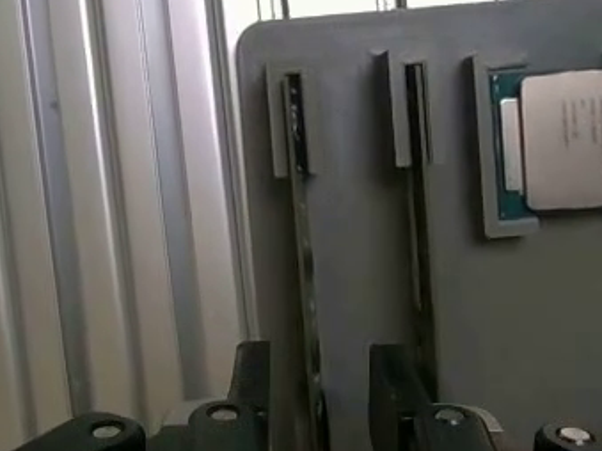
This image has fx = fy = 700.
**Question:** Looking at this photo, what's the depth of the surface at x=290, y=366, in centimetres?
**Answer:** approx. 24.1 centimetres

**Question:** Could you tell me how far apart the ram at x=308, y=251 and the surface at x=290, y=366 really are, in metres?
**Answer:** approx. 0.042 metres

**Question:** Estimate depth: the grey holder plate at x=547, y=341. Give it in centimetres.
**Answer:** approx. 24.1 centimetres

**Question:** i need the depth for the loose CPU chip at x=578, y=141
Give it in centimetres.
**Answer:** approx. 21.8 centimetres

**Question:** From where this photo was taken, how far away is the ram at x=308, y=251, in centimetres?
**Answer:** approx. 22.7 centimetres

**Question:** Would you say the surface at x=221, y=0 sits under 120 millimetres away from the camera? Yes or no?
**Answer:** no

